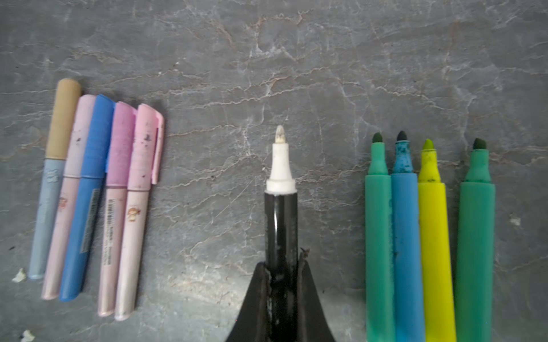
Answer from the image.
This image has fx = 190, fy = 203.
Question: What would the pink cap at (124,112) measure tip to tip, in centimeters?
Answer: About 5.6cm

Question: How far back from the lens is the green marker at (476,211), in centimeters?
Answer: About 11.1cm

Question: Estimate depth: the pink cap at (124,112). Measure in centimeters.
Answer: About 14.0cm

